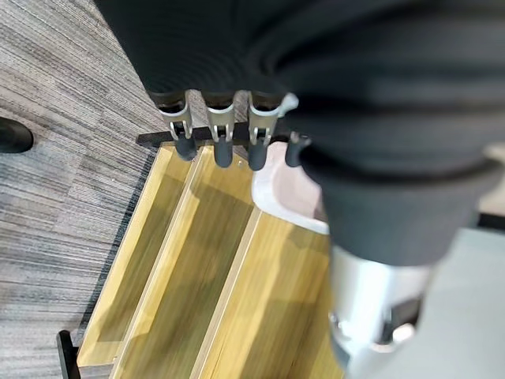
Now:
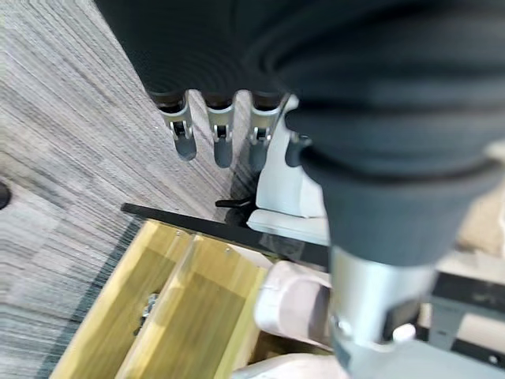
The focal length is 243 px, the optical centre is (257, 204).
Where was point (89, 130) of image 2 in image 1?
[89, 60]
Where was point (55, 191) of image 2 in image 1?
[72, 128]
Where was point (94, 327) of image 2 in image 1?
[132, 245]
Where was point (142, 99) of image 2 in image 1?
hidden
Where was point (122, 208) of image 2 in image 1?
[137, 141]
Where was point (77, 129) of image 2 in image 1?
[77, 61]
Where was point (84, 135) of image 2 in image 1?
[85, 67]
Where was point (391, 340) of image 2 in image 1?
on the gripper
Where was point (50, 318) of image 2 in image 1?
[96, 243]
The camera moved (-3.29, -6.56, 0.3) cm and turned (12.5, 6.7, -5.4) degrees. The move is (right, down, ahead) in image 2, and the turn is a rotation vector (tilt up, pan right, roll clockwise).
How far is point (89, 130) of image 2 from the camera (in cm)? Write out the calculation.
Same point in image 1: (89, 60)
Lens distortion: small
Without the rotation = (89, 60) rotated by (-12.5, -6.7, 5.4) degrees = (77, 100)
Parallax in y = 100 - 130 = -30 px
Pixels from centre = 100 - 204 = -104 px
Depth = (focal length × move down - pixels from centre × move ahead) / parallax = (243 × (-6.56) - (-104) × 0.3) / (-30) = (-1594.08 - (-31.2)) / (-30) = -1562.88 / (-30) = 52.1 cm
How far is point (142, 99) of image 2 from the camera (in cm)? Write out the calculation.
Same point in image 1: hidden, so can't triangulate
Depth ≈ 59.7 cm
